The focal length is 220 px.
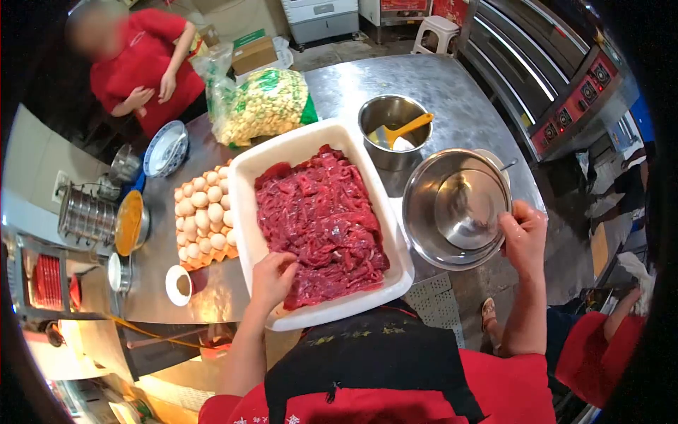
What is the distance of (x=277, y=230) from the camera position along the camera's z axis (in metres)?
0.504

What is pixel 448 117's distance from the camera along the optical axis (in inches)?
22.21

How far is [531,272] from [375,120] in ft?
1.547

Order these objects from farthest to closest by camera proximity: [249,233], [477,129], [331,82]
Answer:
[331,82]
[477,129]
[249,233]

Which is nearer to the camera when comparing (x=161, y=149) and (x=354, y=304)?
(x=354, y=304)

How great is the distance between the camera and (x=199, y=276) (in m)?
0.549

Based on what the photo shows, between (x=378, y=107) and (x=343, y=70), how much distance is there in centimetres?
34.3

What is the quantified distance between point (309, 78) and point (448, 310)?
1.359m

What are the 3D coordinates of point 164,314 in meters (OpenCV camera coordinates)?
(-0.602, 0.364, 0.542)

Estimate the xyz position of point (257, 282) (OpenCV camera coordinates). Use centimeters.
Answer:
(-13.2, 12.3, 35.8)

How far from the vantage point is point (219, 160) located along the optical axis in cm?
65.0

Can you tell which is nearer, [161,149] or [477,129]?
[477,129]

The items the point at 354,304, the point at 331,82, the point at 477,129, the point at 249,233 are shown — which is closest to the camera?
the point at 354,304

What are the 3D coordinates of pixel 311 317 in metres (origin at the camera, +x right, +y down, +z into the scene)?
(-0.037, 0.188, 0.363)

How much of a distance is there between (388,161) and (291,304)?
1.399 feet

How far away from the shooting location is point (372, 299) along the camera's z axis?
361mm

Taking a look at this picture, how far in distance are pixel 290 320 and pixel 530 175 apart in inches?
30.93

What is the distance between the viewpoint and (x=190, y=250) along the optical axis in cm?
51.2

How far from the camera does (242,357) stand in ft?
0.973

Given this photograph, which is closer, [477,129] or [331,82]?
[477,129]

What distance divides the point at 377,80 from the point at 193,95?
34.05 inches

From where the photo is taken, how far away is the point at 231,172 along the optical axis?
467mm

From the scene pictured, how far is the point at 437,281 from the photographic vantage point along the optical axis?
1099 mm
